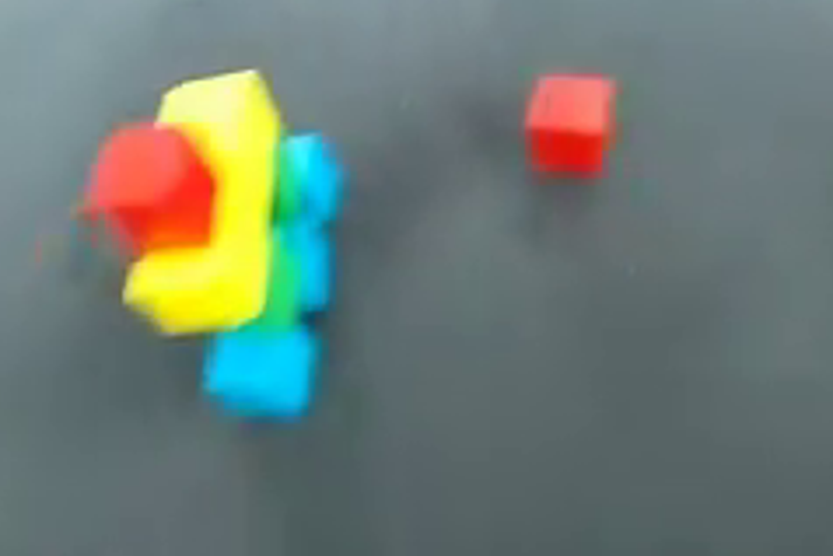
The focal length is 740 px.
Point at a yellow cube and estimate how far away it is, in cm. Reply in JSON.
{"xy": [211, 284], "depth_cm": 22.6}
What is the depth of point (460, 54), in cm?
36.4
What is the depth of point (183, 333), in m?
0.32
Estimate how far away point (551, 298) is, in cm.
29.8
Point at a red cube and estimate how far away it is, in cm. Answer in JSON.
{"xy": [568, 117], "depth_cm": 29.8}
